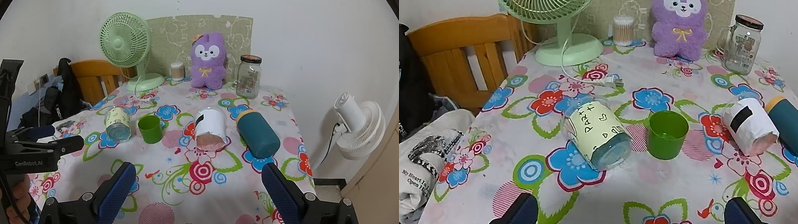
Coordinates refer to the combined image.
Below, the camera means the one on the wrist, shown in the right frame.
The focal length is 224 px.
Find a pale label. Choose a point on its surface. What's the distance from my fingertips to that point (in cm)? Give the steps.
Where the fingertips would meet: at (629, 188), depth: about 13.1 cm
Pale label: at (598, 135), depth: about 24.6 cm
Forward = object depth - fingertip depth = 24.6 - 13.1 = 11.5 cm
Right of the fingertips: about -3.5 cm
Down from the fingertips: about -3.0 cm
Total distance = sqrt(forward^2 + right^2 + down^2) = sqrt(11.5^2 + (-3.5)^2 + (-3.0)^2) = 12.4 cm
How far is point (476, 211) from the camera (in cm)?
22.3
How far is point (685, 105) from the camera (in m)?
0.396
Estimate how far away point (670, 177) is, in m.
0.284
